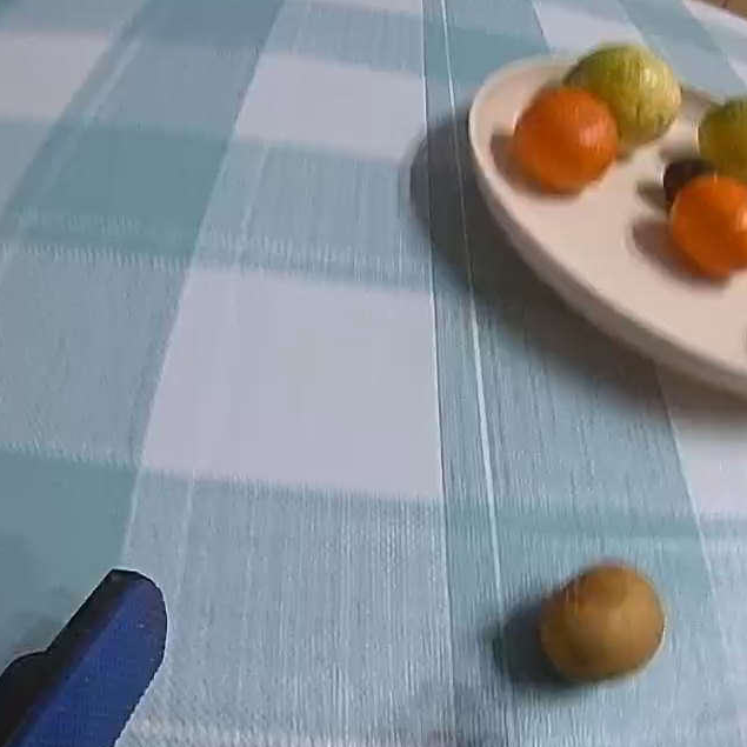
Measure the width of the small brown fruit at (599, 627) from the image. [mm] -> about 31 mm
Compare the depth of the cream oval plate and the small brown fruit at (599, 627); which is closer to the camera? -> the small brown fruit
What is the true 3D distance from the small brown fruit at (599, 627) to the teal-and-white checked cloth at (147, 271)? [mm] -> about 190 mm
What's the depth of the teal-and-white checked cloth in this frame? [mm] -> about 239 mm
